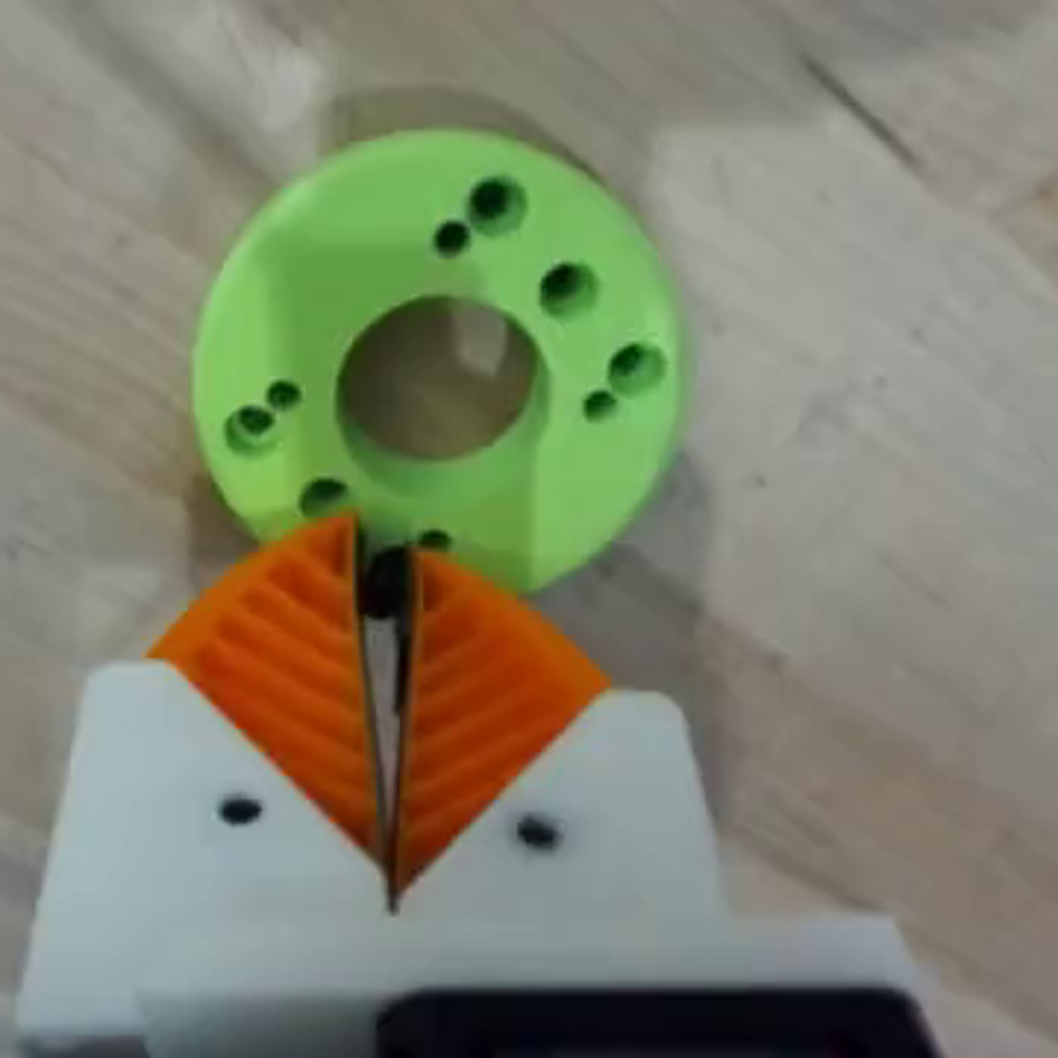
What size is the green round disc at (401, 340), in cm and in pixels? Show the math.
Physical size ≈ 8.6 cm
Opposite edges: (210, 301), (682, 399)
Size in pixels = √((682 - 210)² + (399 - 301)²) = 482 px
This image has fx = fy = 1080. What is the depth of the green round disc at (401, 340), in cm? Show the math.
Depth = focal length × physical size / size in pixels = 1080 × 8.6 / 482 = 19.3 cm
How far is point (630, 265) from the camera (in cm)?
18.6
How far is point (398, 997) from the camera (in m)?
0.10
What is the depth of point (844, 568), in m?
0.23
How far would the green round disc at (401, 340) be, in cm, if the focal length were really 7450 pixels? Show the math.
Depth = focal length × physical size / size in pixels = 7450 × 8.6 / 482 = 132.9 cm
